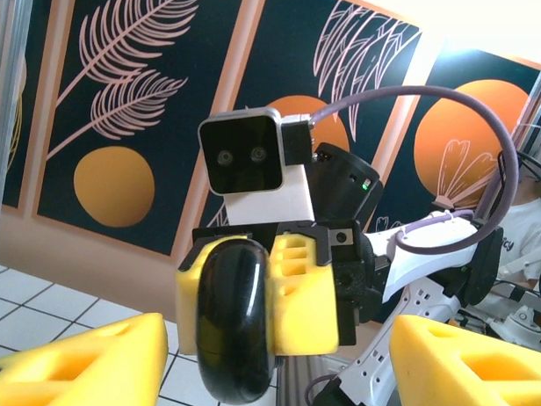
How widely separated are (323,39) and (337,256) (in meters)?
0.595

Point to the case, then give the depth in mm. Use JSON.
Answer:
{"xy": [235, 318], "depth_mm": 93}

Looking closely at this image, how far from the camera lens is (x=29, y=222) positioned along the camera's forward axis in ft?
2.528

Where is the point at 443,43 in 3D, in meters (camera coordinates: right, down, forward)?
(0.336, -0.310, 0.668)

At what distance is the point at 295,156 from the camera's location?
0.632 ft

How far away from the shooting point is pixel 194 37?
0.680 metres

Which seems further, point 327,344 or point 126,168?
point 126,168

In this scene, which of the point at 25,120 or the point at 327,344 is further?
the point at 25,120

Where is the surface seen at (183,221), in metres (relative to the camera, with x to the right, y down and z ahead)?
(-0.189, 0.039, 0.761)

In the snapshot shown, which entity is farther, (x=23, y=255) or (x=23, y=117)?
(x=23, y=255)

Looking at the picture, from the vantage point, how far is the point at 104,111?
0.716 metres

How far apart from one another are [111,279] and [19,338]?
23.5 centimetres

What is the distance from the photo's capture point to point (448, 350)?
0.072 metres

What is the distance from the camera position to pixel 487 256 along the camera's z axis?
0.426m

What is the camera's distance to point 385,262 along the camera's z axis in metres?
0.327

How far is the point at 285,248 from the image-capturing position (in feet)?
0.509

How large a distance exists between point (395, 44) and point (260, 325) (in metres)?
0.713

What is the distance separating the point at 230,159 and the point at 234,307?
0.347 feet
